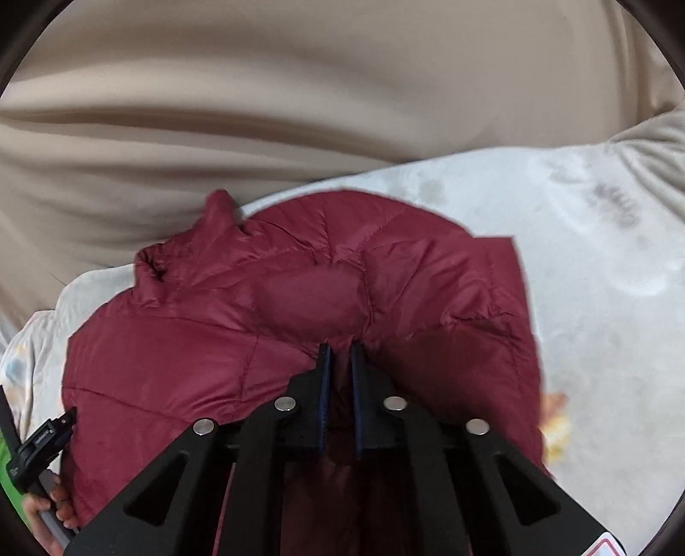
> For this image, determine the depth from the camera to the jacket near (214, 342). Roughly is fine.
15 cm
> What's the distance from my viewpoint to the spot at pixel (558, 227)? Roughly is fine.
14 cm
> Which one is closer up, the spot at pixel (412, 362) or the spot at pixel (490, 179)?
The spot at pixel (412, 362)
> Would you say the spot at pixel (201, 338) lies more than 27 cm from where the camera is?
Nope
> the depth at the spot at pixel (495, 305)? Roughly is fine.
13 cm
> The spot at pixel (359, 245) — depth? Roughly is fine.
18 cm
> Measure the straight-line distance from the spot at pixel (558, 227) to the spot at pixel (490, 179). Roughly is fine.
8 cm
